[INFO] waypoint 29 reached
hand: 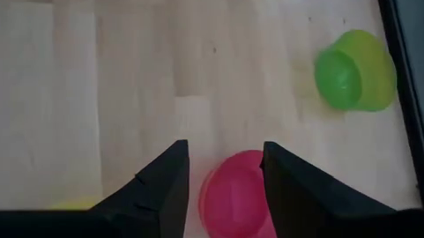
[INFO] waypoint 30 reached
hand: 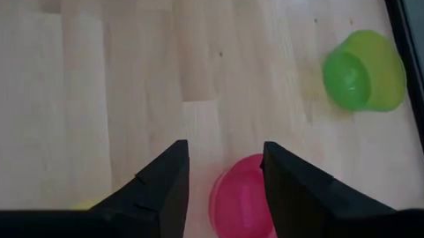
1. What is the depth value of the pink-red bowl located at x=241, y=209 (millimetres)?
Approximately 348mm
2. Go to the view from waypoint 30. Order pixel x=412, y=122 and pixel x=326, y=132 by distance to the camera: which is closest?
Pixel x=326, y=132
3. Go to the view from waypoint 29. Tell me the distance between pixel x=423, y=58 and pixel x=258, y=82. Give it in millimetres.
Approximately 1874mm
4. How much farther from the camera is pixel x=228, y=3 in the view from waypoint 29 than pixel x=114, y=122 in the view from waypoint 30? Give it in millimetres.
79mm
